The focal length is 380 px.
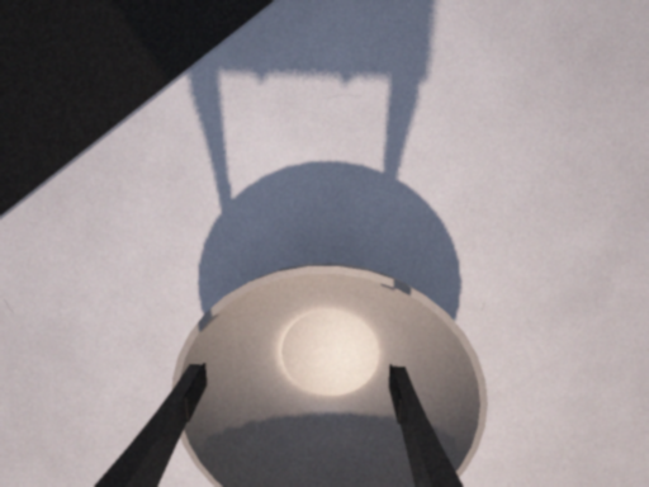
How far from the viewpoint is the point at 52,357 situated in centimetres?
21.7

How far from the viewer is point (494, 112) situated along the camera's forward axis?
0.560 feet

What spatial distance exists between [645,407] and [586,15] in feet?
0.670

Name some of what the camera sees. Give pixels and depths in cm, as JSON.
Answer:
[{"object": "bowl", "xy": [326, 381], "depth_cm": 20.9}]

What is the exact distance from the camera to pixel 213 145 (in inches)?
7.09

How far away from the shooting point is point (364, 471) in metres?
0.196

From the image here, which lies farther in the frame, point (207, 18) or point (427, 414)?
point (207, 18)

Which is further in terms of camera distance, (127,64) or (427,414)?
(127,64)

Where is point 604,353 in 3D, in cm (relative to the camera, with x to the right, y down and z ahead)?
(14.8, 5.8, 20.2)

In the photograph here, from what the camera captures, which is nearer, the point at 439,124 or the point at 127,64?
the point at 439,124

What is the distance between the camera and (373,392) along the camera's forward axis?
0.209m

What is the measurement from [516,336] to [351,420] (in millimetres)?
100

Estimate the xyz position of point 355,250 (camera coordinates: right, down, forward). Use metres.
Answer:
(0.016, 0.004, 0.192)

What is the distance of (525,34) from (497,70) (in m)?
0.017

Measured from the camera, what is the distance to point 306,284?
7.24 inches

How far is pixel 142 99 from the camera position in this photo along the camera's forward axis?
1067 mm

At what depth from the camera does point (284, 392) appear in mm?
211

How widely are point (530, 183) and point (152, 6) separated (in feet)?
3.777
